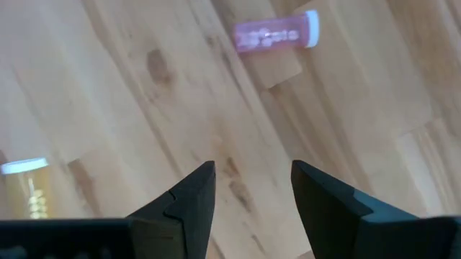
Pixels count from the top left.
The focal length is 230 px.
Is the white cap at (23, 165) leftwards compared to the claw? Yep
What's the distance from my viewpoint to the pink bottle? 7.5 in
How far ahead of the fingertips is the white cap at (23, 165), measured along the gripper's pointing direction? 2.4 in
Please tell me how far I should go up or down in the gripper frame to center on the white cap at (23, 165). 1.3 in down
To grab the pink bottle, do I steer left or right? Right
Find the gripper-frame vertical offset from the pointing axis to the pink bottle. 2.5 in up
